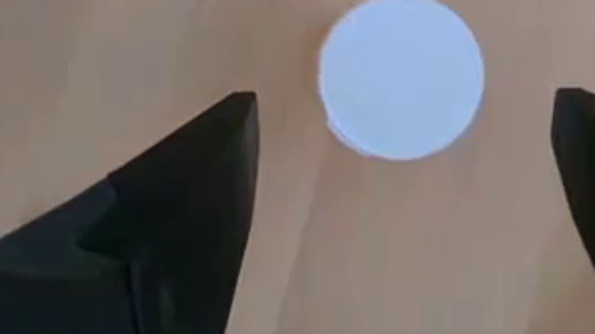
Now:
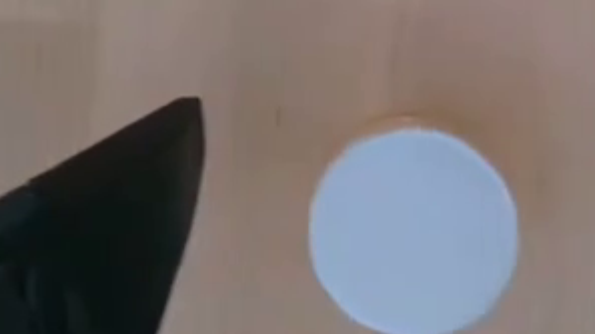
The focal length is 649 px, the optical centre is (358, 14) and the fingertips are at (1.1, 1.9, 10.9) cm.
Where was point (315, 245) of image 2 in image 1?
[322, 71]
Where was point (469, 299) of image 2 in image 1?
[436, 132]
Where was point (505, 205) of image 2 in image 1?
[477, 67]
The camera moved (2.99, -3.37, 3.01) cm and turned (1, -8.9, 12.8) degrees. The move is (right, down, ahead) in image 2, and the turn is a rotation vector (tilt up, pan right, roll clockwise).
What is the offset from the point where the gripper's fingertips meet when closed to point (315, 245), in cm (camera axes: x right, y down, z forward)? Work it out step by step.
Same point in image 1: (322, 71)
Lens distortion: small
With the camera's turn undone = (322, 71) rotated by (-1, 8.9, -12.8) degrees = (437, 78)
Parallax in y = 78 - 245 = -167 px
Pixels from centre = 78 - 14 = 64 px
Depth = (focal length · move down - pixels from centre · move ahead) / parallax = (649 · (-3.37) - 64 · 3.01) / (-167) = (-2187.13 - 192.64) / (-167) = -2379.77 / (-167) = 14.3 cm
Right of the camera = (x - centre x) · depth / focal length = (315 - 358) · 14.3 / 649 = -0.9 cm
Down from the camera = (y - centre y) · depth / focal length = (245 - 14) · 14.3 / 649 = 5.1 cm
Offset = (right, down, depth) - fingertips = (-0.9, 5.1, 14.3) - (1.1, 1.9, 10.9) = (-2.0, 3.2, 3.4) cm
If I closed now, would that point be between the fingertips? no
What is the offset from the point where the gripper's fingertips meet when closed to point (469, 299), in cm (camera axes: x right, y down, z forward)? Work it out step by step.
Same point in image 1: (436, 132)
Lens distortion: small
With the camera's turn undone = (436, 132) rotated by (-1, 8.9, -12.8) degrees = (568, 115)
Parallax in y = 115 - 299 = -184 px
Pixels from centre = 115 - 14 = 101 px
Depth = (focal length · move down - pixels from centre · move ahead) / parallax = (649 · (-3.37) - 101 · 3.01) / (-184) = (-2187.13 - 304.01) / (-184) = -2491.14 / (-184) = 13.5 cm
Right of the camera = (x - centre x) · depth / focal length = (469 - 358) · 13.5 / 649 = 2.3 cm
Down from the camera = (y - centre y) · depth / focal length = (299 - 14) · 13.5 / 649 = 5.9 cm
Offset = (right, down, depth) - fingertips = (2.3, 5.9, 13.5) - (1.1, 1.9, 10.9) = (1.2, 4.0, 2.6) cm
If I closed now, would that point be between the fingertips? no
